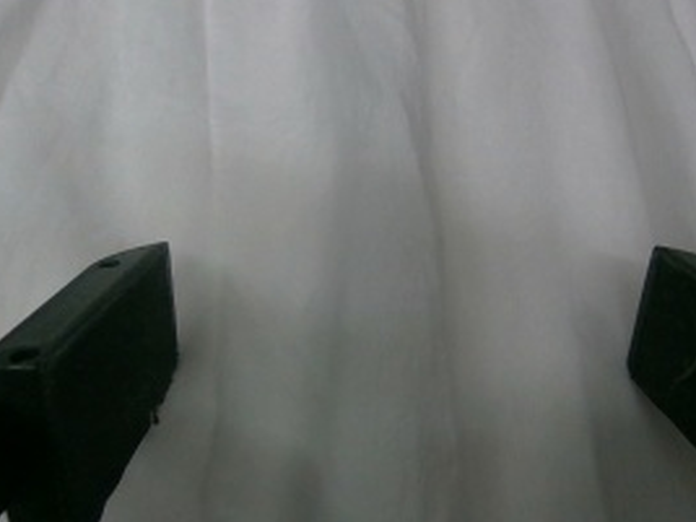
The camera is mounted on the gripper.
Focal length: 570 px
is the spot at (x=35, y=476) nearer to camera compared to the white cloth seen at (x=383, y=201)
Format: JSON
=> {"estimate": true}
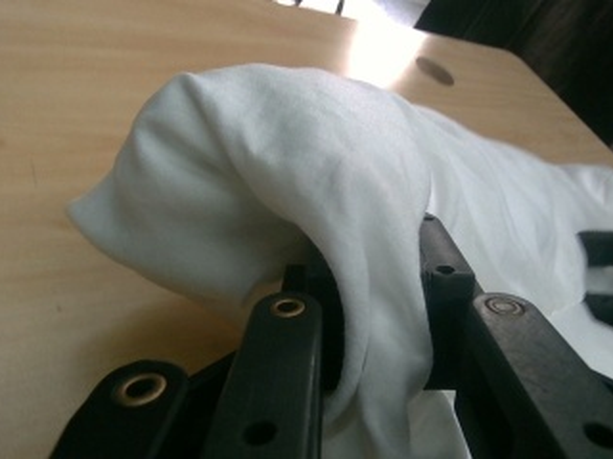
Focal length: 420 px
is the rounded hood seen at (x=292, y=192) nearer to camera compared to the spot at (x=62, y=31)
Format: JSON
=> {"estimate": true}
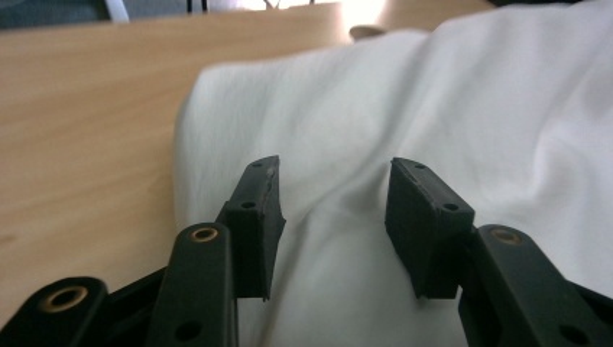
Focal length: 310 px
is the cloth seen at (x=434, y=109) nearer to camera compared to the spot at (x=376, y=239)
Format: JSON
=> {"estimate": false}
